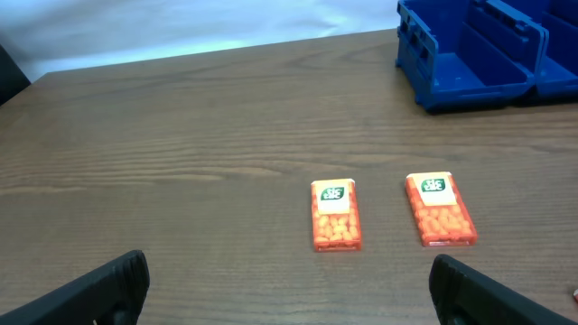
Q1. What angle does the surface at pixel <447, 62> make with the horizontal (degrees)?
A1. about 2°

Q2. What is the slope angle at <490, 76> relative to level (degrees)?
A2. about 88°

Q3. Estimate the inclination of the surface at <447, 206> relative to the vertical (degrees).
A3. about 87°

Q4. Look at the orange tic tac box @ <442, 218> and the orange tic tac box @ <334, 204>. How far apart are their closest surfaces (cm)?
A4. about 4.2 centimeters

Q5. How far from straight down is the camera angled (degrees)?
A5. about 47°

